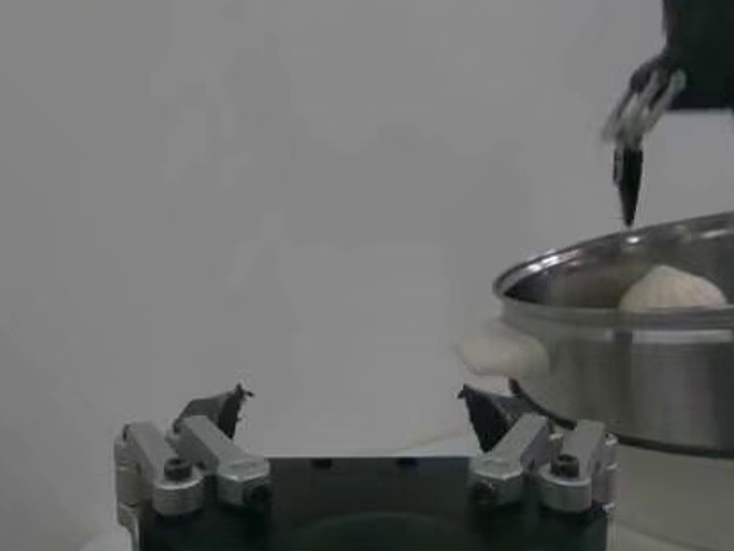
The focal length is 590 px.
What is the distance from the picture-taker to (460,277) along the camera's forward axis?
0.704 m

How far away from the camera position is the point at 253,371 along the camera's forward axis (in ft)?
2.207

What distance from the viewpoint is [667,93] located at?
399mm

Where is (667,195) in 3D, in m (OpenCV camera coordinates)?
(0.355, -0.096, 0.721)

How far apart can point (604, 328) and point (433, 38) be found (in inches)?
17.80

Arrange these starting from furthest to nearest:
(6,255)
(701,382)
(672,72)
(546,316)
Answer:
(6,255), (672,72), (546,316), (701,382)

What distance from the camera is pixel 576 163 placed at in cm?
70.6

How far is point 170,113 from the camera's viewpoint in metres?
0.613

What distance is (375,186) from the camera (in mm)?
669

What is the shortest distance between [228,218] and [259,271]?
0.069 m

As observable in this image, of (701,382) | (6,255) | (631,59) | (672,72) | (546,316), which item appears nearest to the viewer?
(701,382)

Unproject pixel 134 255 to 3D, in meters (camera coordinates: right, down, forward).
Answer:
(-0.257, -0.022, 0.626)

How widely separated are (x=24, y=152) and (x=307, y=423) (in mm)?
434

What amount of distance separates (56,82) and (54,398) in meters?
0.342

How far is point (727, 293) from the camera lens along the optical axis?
489 millimetres

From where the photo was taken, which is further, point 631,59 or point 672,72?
point 631,59

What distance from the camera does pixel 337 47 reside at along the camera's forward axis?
640 millimetres

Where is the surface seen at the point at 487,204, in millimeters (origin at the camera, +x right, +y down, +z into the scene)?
(138, -83, 696)

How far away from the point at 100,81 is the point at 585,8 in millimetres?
546

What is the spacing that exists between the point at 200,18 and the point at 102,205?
0.742ft

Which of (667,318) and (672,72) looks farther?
(672,72)

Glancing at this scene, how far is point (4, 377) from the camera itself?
614 mm

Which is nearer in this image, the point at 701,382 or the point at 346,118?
the point at 701,382
